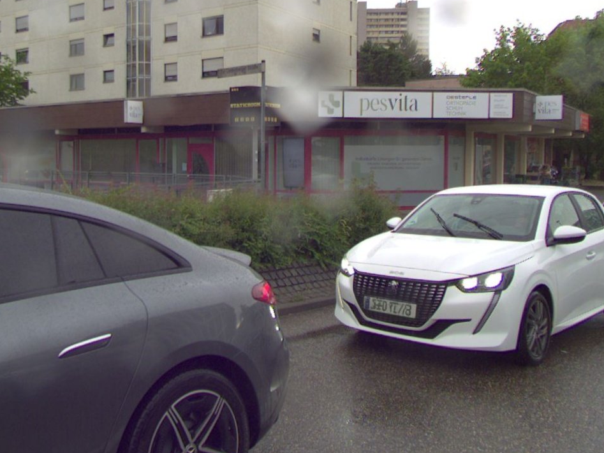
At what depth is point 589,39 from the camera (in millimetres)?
45597

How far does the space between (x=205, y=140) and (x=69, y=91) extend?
26655 millimetres

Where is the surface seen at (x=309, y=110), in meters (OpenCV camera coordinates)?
(0.19, -3.56, 20.44)

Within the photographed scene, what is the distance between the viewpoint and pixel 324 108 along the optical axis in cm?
2045

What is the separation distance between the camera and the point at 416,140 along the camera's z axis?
23.0m

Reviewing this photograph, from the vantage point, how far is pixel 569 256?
6192mm

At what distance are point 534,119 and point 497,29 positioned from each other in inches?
1060

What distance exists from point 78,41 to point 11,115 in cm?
2270

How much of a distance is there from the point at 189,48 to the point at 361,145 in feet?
78.9

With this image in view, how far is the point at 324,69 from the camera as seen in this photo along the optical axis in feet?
158

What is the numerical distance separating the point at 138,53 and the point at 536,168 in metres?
26.5

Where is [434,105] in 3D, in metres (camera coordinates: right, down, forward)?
(4.23, -3.80, 21.51)

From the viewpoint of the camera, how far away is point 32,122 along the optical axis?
87.6ft

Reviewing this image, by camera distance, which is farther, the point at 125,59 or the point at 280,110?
the point at 125,59

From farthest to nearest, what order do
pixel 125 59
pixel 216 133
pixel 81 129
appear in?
pixel 125 59 > pixel 81 129 > pixel 216 133

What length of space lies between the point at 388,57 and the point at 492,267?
215ft

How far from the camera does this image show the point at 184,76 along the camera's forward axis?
1684 inches

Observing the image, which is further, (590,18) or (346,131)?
(590,18)

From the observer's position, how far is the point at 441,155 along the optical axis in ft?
76.2

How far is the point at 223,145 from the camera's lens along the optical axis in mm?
23595

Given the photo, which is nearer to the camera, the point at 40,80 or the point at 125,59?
the point at 125,59

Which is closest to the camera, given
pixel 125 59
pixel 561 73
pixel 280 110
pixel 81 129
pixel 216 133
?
pixel 280 110

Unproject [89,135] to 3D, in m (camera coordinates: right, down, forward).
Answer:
(-9.33, -3.80, 26.68)
